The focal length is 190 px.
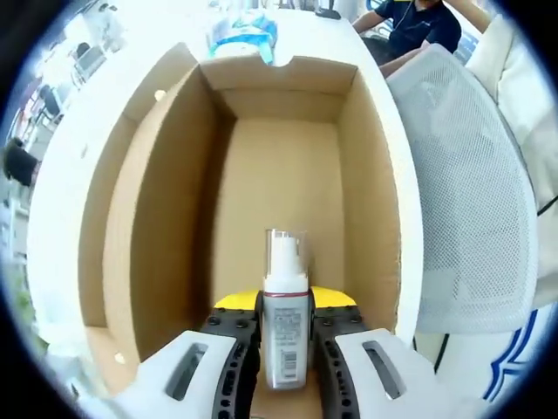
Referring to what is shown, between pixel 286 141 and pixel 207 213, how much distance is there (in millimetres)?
115

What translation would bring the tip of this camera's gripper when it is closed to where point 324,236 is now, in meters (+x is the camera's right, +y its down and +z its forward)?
(0.040, -0.023, 0.048)

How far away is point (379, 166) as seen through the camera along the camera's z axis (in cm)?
11.1

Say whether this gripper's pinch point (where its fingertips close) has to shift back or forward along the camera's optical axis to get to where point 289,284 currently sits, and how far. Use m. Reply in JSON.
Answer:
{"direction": "back", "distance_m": 0.023}

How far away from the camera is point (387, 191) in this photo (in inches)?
4.03

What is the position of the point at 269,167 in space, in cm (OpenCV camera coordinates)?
(-1.7, -4.2, 18.9)

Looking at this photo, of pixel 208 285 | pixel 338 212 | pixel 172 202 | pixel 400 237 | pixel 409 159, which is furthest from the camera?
pixel 409 159

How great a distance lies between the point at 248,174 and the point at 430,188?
0.266 m

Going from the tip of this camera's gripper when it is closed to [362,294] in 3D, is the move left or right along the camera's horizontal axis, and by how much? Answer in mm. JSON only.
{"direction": "right", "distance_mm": 60}

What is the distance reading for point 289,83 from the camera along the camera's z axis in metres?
0.152

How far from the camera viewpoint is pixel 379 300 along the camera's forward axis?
95 millimetres

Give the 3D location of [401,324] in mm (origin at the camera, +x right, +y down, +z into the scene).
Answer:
(135, 135, 150)

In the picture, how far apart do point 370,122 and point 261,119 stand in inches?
5.29

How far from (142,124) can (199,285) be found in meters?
0.213

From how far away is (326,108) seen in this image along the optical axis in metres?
0.185

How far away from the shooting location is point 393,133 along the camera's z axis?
21.9 cm

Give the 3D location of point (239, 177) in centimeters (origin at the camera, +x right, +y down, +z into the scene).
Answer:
(-4.8, -3.1, 18.4)

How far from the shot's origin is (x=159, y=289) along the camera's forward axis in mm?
97

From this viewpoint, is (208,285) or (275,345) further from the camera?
(208,285)

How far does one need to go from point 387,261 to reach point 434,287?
16.1 centimetres

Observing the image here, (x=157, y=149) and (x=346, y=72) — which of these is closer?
(x=157, y=149)

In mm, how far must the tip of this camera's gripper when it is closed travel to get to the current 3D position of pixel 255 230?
61

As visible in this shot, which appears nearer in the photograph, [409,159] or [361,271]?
[361,271]

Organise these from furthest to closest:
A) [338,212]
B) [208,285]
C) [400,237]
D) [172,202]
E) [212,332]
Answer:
[338,212], [208,285], [172,202], [400,237], [212,332]

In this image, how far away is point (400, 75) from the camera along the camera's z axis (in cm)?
23.2

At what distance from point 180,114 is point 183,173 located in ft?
0.163

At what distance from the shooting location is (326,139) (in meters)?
0.202
